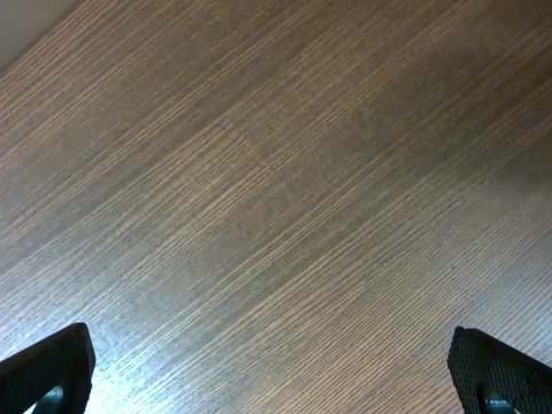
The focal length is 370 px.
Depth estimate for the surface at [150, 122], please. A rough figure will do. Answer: around 26 cm
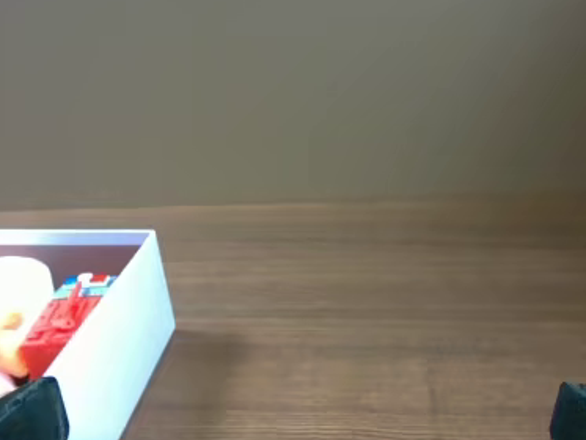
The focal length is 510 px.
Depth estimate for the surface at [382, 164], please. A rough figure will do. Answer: around 61 cm
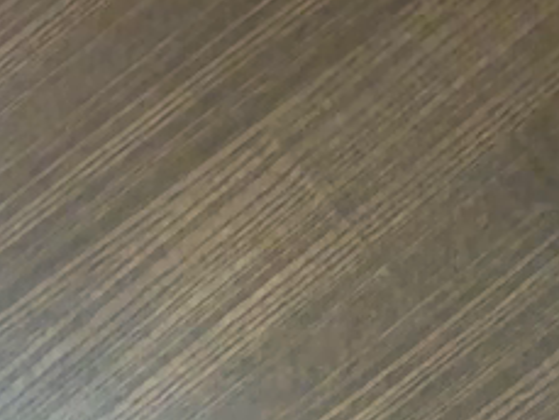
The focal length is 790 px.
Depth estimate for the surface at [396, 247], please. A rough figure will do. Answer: around 25 cm
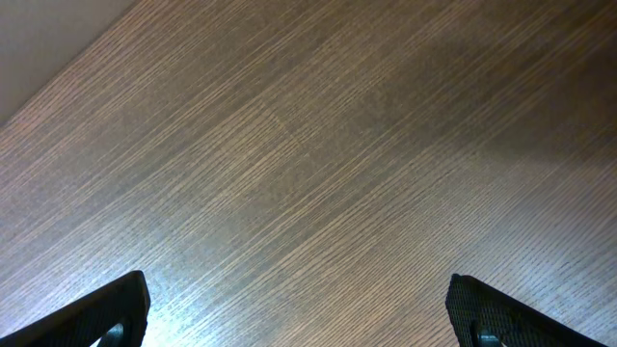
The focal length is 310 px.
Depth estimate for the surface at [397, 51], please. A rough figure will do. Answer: around 25 cm
